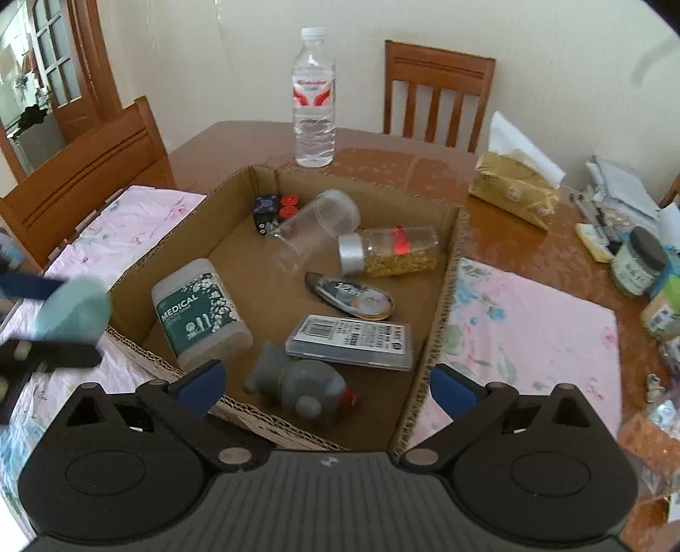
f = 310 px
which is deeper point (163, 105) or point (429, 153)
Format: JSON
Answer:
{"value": "point (163, 105)"}
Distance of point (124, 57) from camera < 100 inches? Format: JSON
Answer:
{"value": true}
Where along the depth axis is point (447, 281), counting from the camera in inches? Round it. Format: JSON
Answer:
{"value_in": 9}
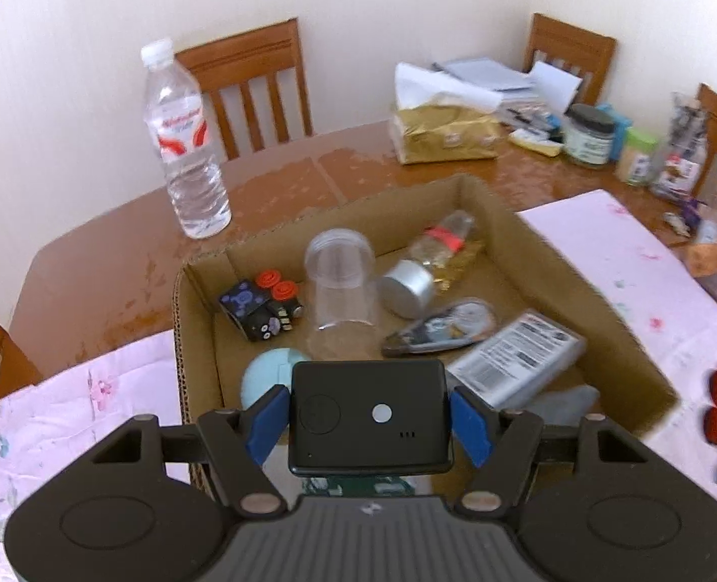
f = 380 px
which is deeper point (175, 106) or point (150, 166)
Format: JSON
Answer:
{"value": "point (150, 166)"}
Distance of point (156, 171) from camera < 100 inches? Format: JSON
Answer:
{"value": true}
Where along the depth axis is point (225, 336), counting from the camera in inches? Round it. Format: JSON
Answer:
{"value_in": 11}
